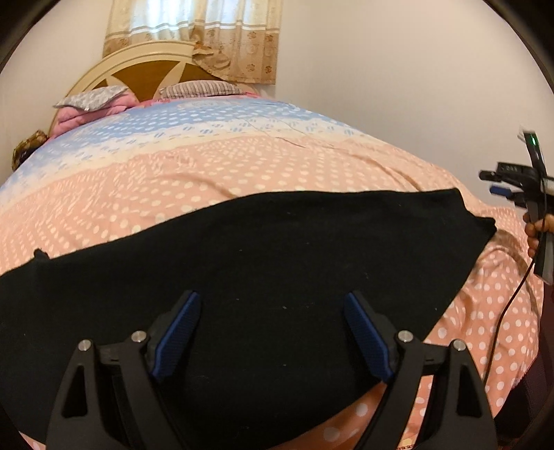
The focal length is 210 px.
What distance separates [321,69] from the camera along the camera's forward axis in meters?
1.430

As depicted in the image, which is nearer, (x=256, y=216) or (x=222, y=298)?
(x=222, y=298)

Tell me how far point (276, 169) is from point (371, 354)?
8.73 inches

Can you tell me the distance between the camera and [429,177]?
33.2cm

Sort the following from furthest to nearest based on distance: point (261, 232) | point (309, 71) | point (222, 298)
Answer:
point (309, 71), point (261, 232), point (222, 298)

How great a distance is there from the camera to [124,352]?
0.052 metres

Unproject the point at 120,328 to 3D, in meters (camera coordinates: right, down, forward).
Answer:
(-0.083, 0.050, 0.087)

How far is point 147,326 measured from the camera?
0.092 metres

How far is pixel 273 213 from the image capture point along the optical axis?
156 mm

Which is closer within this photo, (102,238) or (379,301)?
(379,301)

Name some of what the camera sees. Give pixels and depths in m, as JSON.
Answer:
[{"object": "bed", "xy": [242, 166], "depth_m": 0.250}]

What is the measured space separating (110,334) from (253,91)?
1.939 metres

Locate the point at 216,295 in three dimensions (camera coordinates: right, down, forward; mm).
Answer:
(-30, 32, 110)

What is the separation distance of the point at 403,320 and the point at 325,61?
206.4 cm

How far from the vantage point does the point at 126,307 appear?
0.097m

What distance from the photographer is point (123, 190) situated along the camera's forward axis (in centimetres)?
21.2

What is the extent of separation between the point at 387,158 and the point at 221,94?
1.248 meters

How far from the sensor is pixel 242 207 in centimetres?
15.4
